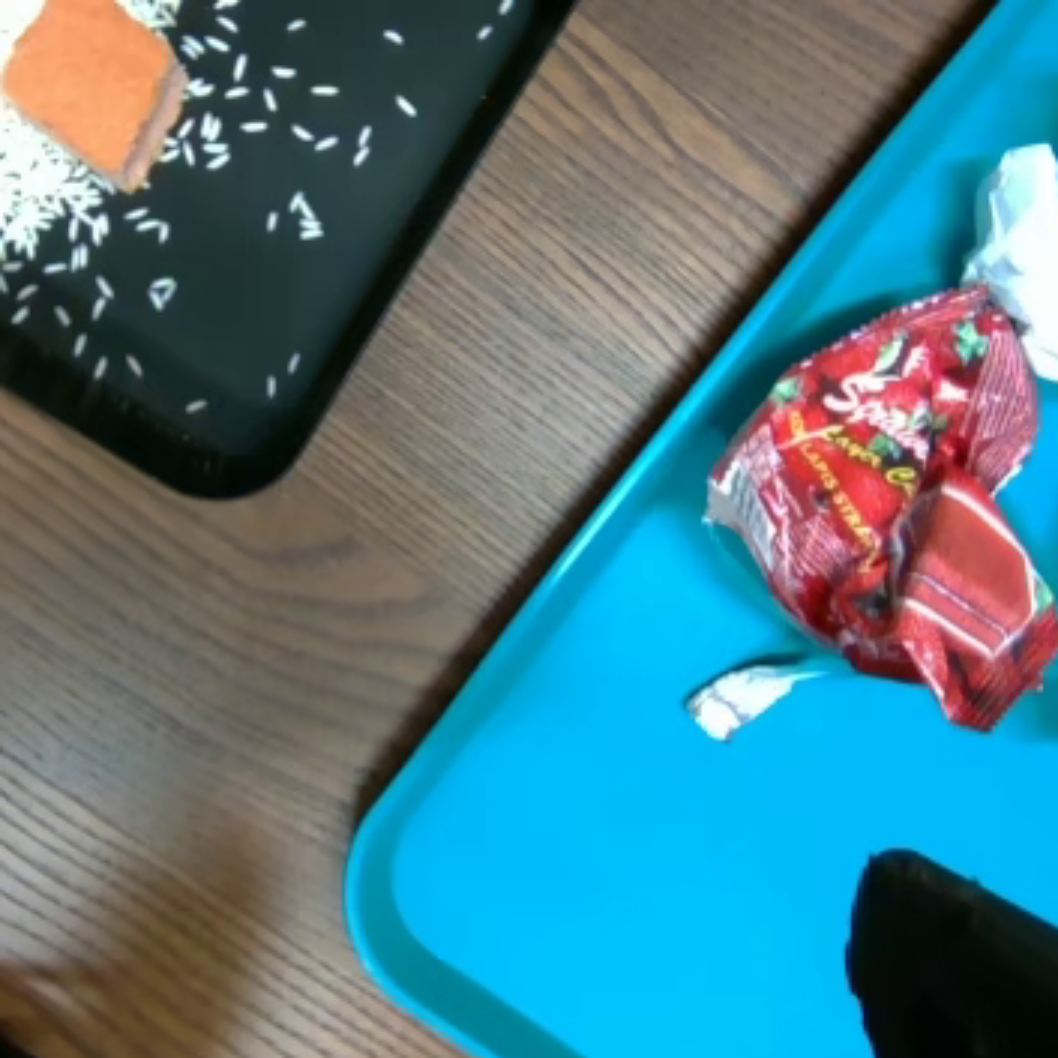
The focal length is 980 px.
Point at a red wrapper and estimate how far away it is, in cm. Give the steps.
Location: (903, 514)
Endpoints: (808, 357), (1054, 655)
Span in pixels = √((1054 - 808)² + (655 - 357)²) = 386 px
Real span ≈ 11.1 cm
Distance = focal length · real span / span in pixels = 980 · 11.1 / 386 = 28.2 cm
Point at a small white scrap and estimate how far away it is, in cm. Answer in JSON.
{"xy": [747, 696], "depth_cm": 30.2}
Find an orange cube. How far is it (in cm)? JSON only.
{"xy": [97, 73], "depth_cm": 25.1}
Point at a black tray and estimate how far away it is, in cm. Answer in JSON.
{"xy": [271, 271], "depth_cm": 28.2}
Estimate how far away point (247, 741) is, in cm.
30.6
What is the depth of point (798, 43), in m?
0.279
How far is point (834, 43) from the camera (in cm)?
27.9
